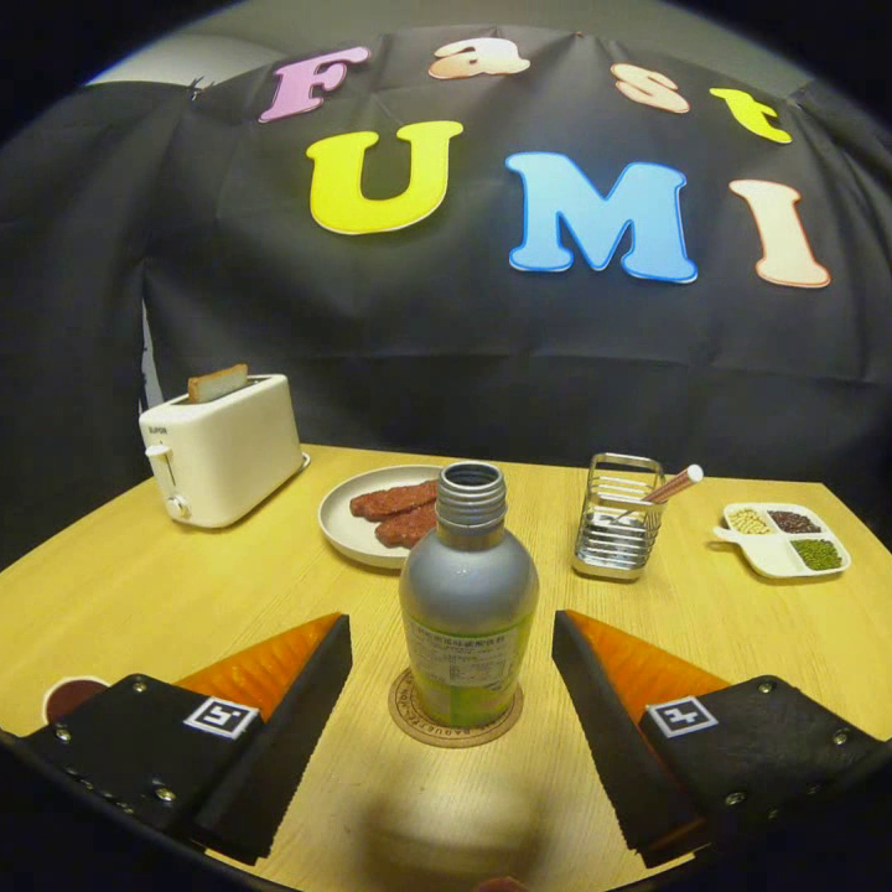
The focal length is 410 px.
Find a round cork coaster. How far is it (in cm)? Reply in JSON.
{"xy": [454, 736], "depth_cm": 20.0}
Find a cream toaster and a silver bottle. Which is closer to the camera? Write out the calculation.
Cream toaster: pixel (221, 452), depth ≈ 43.2 cm
Silver bottle: pixel (468, 595), depth ≈ 14.3 cm
Comparison: 14.3 < 43.2
Answer: silver bottle
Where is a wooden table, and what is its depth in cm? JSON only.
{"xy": [772, 632], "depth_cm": 24.2}
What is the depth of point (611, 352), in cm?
61.9
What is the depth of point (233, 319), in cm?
77.3
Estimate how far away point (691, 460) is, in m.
0.64
